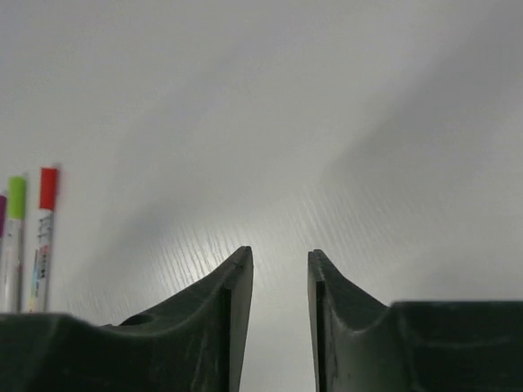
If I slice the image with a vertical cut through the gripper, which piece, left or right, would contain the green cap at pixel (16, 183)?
left
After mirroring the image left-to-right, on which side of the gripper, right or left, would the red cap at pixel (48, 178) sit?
right
